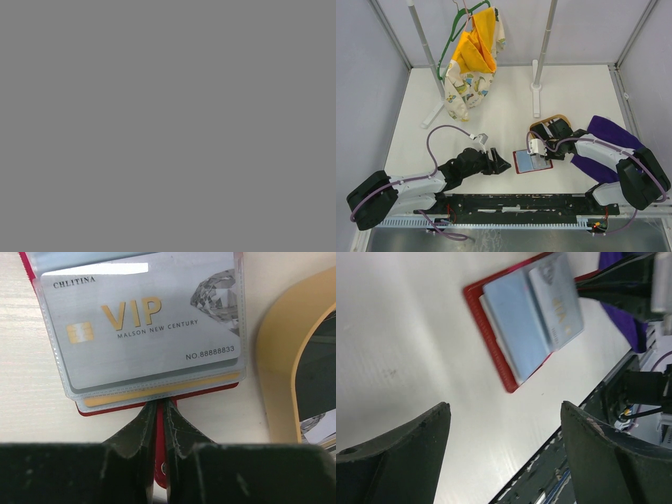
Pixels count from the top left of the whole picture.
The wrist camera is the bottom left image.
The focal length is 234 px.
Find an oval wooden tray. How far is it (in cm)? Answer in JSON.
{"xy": [278, 353], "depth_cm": 11.3}
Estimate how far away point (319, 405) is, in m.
0.135
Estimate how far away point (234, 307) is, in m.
0.110
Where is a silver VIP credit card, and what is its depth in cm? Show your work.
Pixel: (144, 326)
Edge pixels: (52, 333), (236, 300)
Size in the image = sqrt((236 - 52)^2 + (333 - 300)^2) = 187 px
Real size ≈ 8.6 cm
Depth = focal length * real size / size in the image = 234 * 8.6 / 187 = 10.8 cm
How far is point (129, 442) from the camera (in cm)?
7.9
